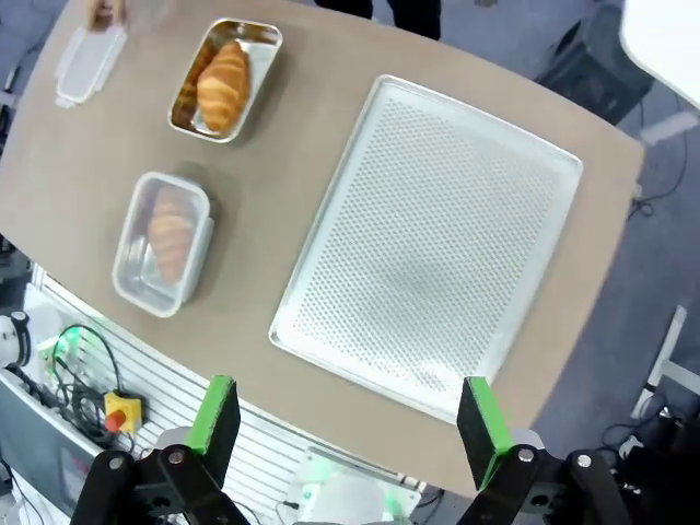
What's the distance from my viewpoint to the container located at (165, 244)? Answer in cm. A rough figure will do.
54 cm
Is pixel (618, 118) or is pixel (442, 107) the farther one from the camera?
pixel (618, 118)
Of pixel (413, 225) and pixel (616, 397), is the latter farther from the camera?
yep
